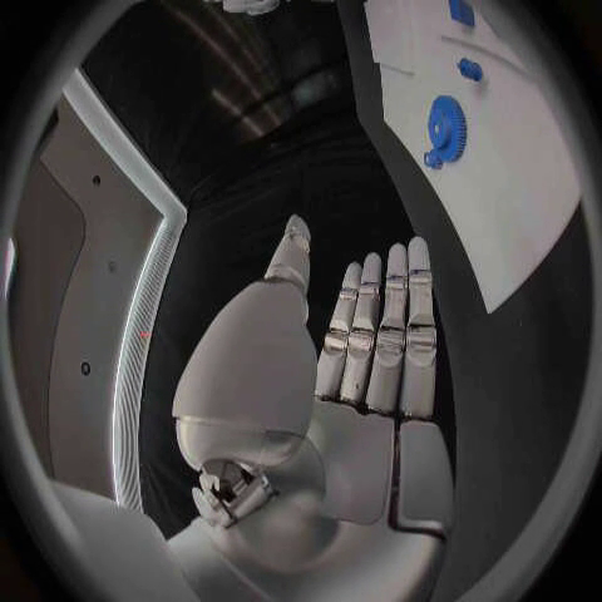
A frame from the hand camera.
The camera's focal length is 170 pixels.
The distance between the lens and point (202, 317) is 36.0 inches.
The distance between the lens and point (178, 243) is 58.4 inches.
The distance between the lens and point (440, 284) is 8.5 inches.
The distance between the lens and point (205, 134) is 39.2 inches.
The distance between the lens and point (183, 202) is 62.4 inches.
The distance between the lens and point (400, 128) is 8.6 inches.
